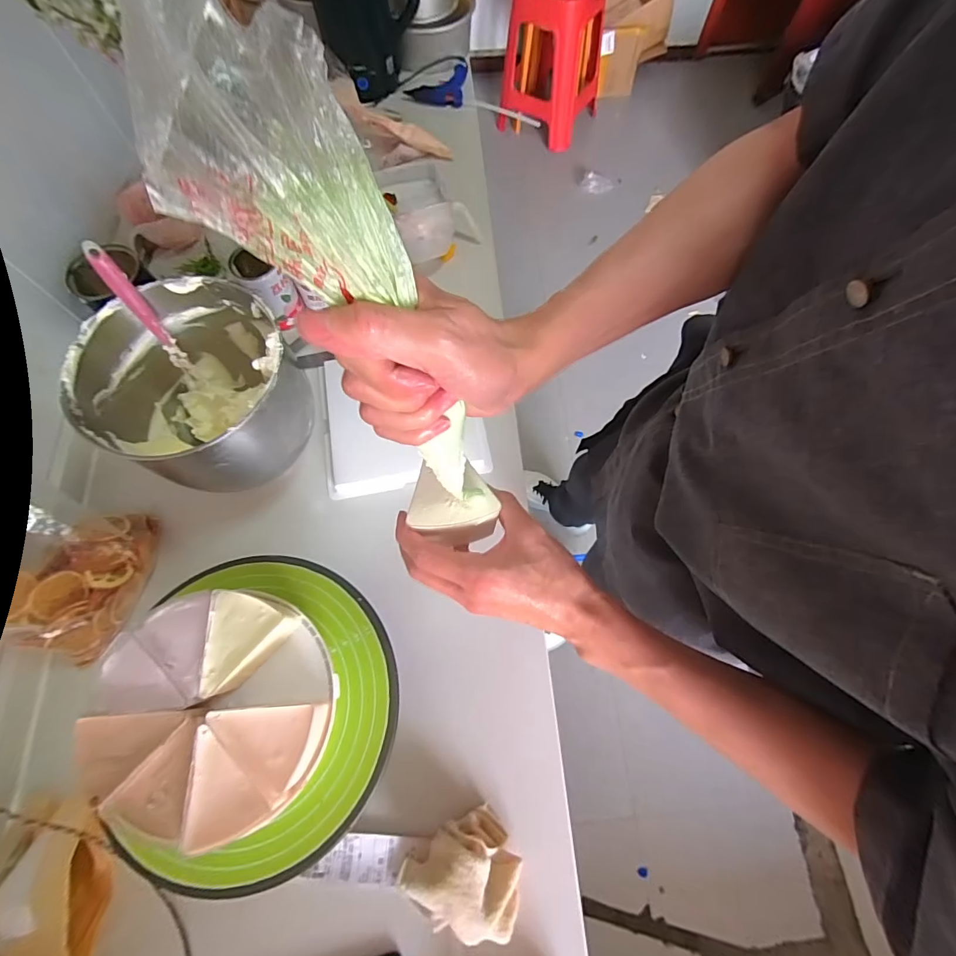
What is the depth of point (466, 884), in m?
0.429
